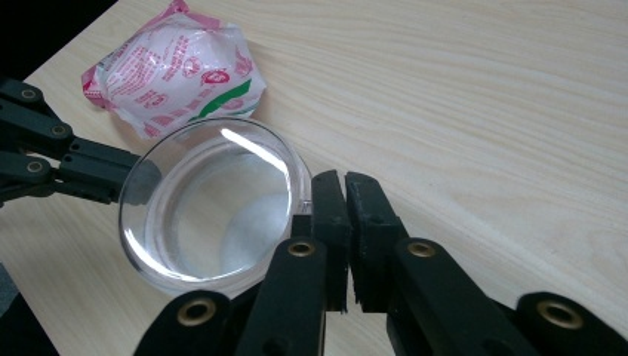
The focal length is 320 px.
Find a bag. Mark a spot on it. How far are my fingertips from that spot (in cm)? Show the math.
Where the fingertips would meet: at (338, 196), depth ≈ 11.2 cm
Bag: at (176, 71), depth ≈ 27.3 cm
Forward = object depth − fingertip depth = 27.3 − 11.2 = 16.1 cm
Right of the fingertips ≈ -12.5 cm
Down from the fingertips ≈ -9.6 cm
Distance = √(forward² + right² + down²) = √(16.1² + (-12.5)² + (-9.6)²) = 22.5 cm
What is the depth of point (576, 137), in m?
0.21
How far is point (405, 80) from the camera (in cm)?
26.6
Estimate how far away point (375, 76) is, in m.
0.28
